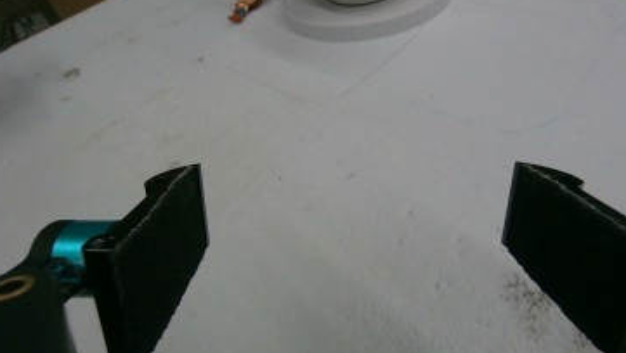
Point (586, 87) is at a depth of 235 millimeters.
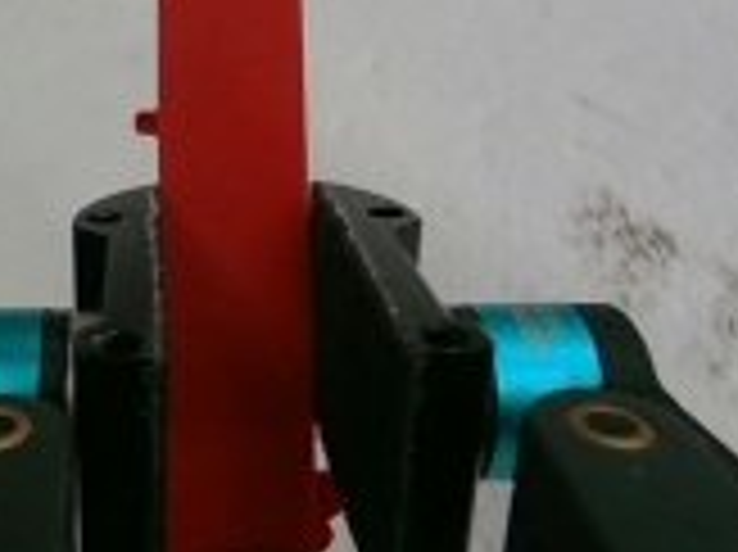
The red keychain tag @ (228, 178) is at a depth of 108 millimeters.
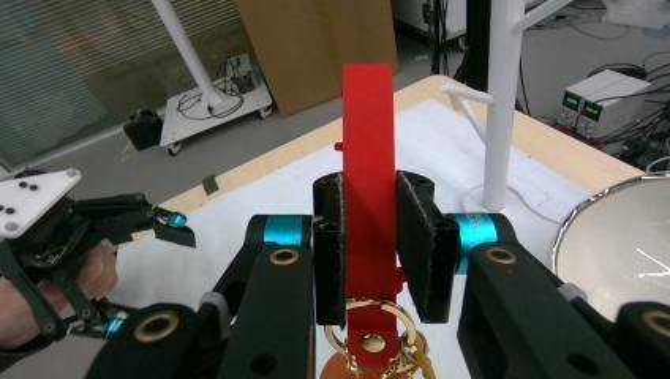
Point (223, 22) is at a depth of 2198 millimeters.
